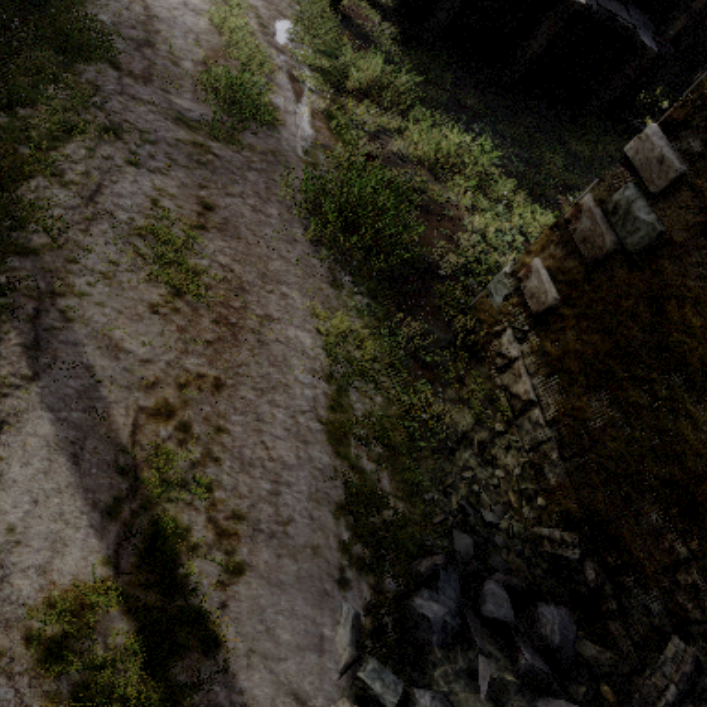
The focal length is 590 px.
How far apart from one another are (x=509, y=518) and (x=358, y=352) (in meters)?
2.13

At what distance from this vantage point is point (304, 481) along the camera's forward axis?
16.3ft

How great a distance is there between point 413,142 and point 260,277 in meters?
5.42

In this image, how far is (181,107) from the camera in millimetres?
7557

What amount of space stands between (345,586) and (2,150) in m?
5.28

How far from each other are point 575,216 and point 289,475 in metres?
4.06

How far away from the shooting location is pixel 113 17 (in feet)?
26.6

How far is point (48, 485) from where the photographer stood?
399cm

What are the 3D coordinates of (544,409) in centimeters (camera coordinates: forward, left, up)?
(660, -196, -54)

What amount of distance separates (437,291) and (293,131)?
10.7ft

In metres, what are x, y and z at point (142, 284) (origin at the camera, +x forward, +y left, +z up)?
(5.47, 2.05, 0.67)

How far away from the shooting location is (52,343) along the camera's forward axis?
4.61 meters

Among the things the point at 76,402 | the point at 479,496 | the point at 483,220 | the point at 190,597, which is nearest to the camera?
the point at 190,597

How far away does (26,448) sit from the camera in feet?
13.3

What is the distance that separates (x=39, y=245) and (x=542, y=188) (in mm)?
10056

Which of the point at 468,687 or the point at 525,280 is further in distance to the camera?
the point at 525,280

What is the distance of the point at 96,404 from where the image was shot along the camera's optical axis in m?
4.50

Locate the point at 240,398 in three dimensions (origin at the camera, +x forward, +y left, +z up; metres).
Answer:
(5.20, 1.01, -0.38)

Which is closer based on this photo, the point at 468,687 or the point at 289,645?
the point at 289,645

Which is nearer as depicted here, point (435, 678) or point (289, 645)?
point (289, 645)

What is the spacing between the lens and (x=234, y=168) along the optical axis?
23.9ft

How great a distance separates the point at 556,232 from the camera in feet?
22.0

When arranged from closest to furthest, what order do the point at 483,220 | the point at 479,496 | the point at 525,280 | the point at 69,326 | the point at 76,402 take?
the point at 76,402, the point at 69,326, the point at 479,496, the point at 525,280, the point at 483,220
